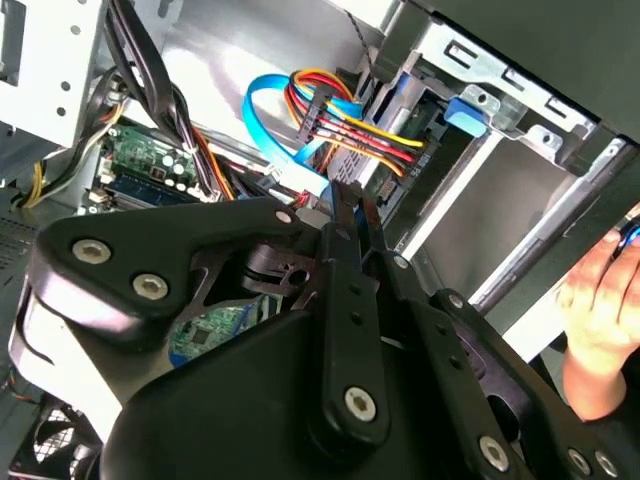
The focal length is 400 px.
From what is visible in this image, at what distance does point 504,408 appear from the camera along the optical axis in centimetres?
10.0

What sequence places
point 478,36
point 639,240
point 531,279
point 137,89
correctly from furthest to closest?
point 639,240 → point 137,89 → point 531,279 → point 478,36

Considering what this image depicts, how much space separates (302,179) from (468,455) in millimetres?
123

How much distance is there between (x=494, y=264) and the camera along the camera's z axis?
0.226m

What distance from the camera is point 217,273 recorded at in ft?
0.322

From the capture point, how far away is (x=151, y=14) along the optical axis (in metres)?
0.219

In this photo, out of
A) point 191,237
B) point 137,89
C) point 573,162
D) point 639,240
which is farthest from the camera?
point 639,240

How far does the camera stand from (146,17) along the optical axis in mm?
220

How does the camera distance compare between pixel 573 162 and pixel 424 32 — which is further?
pixel 573 162

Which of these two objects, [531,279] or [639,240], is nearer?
[531,279]

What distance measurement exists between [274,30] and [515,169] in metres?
0.189

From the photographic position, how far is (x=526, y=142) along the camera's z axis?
178mm

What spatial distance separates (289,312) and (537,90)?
0.126 metres

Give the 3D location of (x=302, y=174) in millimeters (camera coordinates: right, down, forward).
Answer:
(-7, -26, 165)

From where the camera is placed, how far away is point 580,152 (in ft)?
0.525

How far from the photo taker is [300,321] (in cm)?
8.6

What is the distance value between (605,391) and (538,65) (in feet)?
1.737

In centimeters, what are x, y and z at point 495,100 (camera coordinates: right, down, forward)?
(7.0, -5.4, 15.6)

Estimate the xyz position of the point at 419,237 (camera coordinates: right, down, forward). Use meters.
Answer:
(0.049, 0.000, 0.194)

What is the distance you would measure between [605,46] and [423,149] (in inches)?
2.72

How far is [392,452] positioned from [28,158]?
0.692ft

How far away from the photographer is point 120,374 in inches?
2.54

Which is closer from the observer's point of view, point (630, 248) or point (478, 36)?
point (478, 36)
